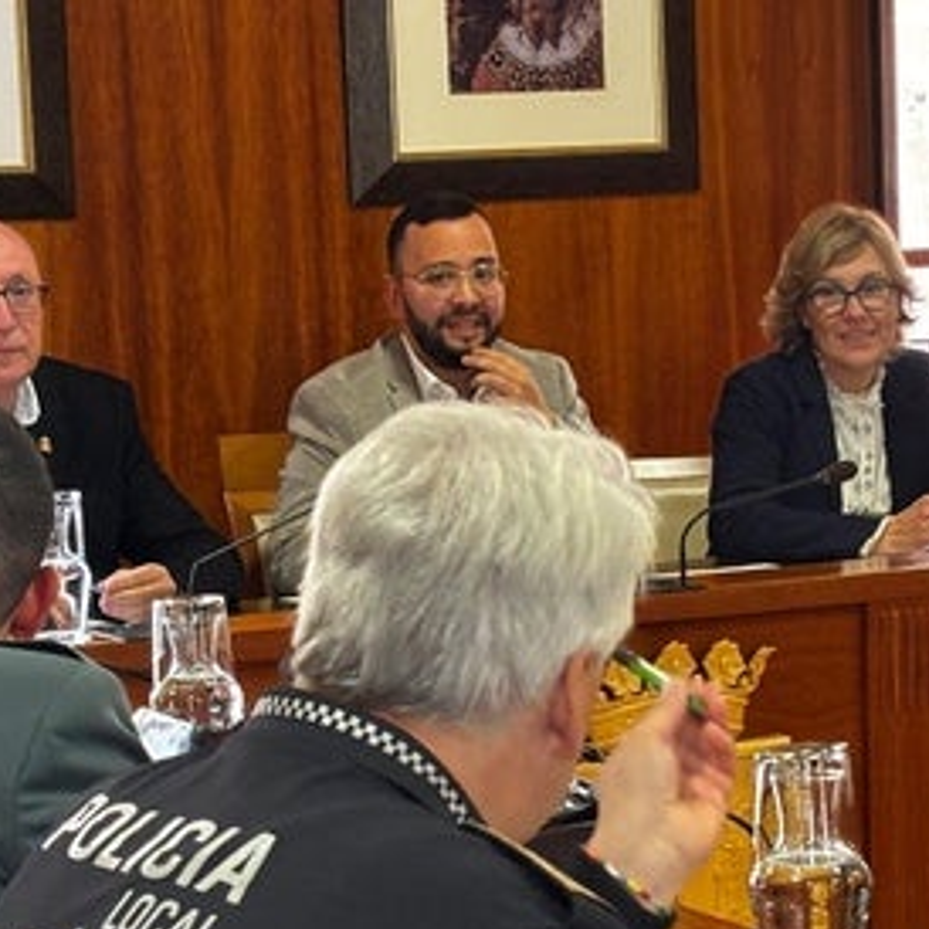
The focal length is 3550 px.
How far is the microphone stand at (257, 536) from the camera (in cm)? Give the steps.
Opposite edges: (186, 582), (312, 510)
Physical size: about 23.3 cm
Size in the image = sqrt((312 - 186)^2 + (582 - 510)^2) = 145 px
Depth = focal length * physical size / size in the image = 3550 * 23.3 / 145 = 570.4 cm
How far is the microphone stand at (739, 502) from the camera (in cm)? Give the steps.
Opposite edges: (673, 576), (856, 462)
Physical size: about 31.1 cm
Size in the image = sqrt((856 - 673)^2 + (576 - 462)^2) = 216 px
Depth = focal length * physical size / size in the image = 3550 * 31.1 / 216 = 511.1 cm
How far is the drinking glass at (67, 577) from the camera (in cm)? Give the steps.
Opposite edges: (70, 490), (68, 645)
Physical size: about 20.6 cm
Size in the image = sqrt((70 - 68)^2 + (645 - 490)^2) = 155 px
Depth = focal length * physical size / size in the image = 3550 * 20.6 / 155 = 471.8 cm
